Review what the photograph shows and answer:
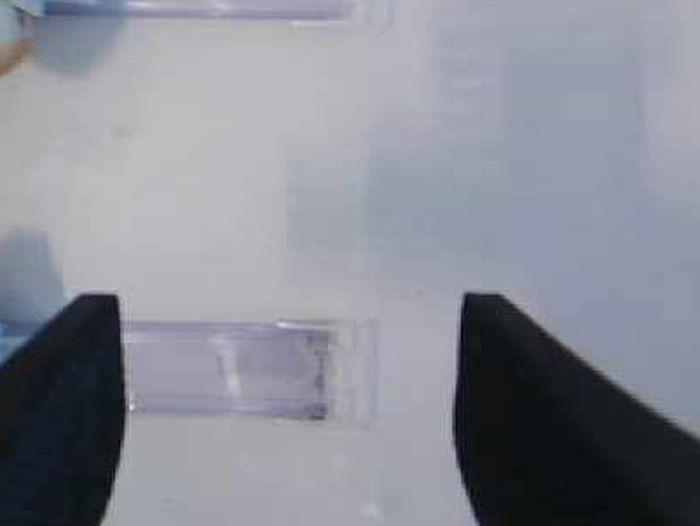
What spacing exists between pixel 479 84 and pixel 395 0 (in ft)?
0.142

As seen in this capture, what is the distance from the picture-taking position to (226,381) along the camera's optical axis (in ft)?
1.065

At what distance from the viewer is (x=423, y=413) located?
1.082 feet

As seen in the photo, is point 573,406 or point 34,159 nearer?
point 573,406

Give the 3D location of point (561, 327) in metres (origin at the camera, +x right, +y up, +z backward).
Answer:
(0.078, -0.023, -0.327)

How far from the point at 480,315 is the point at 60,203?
236 millimetres

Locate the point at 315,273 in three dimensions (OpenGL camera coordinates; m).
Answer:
(-0.013, -0.004, -0.320)

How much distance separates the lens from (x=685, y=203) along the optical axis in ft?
1.052

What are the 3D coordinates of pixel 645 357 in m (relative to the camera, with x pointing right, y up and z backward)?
(0.108, -0.034, -0.329)

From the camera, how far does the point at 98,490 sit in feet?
0.363

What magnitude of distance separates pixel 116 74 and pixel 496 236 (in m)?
0.153

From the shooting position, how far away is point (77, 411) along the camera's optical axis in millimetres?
99

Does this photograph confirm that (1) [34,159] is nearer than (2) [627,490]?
No

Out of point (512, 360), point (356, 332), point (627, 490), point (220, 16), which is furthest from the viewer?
point (356, 332)

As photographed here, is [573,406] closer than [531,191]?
Yes

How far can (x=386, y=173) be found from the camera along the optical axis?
0.315 metres

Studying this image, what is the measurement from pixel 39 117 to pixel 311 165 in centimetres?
10.3

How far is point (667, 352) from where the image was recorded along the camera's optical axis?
32.9 centimetres

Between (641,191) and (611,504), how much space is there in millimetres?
263

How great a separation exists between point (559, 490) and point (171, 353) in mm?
250

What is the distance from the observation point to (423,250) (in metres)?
0.320

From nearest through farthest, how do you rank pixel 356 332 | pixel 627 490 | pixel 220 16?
pixel 627 490 → pixel 220 16 → pixel 356 332

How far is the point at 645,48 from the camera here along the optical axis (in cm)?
31.1
